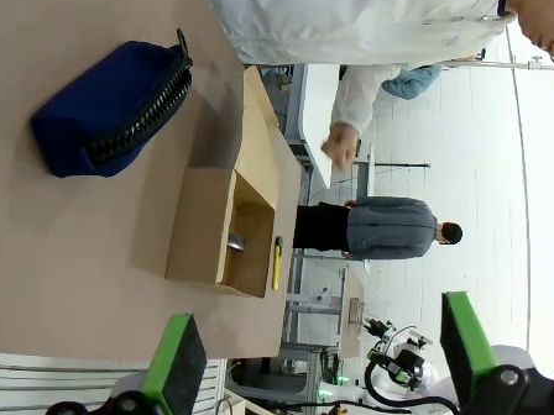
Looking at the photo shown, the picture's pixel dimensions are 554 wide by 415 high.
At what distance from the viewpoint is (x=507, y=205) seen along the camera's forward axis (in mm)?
4211

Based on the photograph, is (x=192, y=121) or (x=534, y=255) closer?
(x=192, y=121)

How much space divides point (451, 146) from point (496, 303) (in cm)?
176.6

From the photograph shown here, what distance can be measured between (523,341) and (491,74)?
10.079 feet

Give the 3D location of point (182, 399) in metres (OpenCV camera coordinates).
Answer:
(-0.027, 0.053, 0.114)

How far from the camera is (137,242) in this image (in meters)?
0.598

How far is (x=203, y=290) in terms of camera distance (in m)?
0.797

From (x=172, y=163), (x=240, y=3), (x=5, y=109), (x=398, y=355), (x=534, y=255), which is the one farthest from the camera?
(x=534, y=255)

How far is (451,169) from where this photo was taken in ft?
14.844

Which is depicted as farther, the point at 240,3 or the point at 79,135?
the point at 240,3

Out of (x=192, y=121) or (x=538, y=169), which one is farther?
(x=538, y=169)

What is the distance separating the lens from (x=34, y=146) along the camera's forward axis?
0.400m

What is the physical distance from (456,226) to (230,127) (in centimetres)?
258.7

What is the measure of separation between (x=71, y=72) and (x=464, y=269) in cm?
433.6

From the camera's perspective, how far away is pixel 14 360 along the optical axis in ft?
1.686

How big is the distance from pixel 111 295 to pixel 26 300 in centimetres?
15.0

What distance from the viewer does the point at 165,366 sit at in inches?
4.38

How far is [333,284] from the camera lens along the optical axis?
4.362m

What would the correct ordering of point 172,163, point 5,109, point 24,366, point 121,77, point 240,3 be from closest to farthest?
point 5,109 < point 121,77 < point 24,366 < point 172,163 < point 240,3

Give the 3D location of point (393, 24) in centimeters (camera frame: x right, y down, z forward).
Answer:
(20.9, -33.5, 74.9)

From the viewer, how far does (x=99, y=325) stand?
0.515m

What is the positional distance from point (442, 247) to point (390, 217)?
1448mm

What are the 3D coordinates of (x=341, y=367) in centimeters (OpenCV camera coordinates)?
(44.9, 115.5, 306.0)
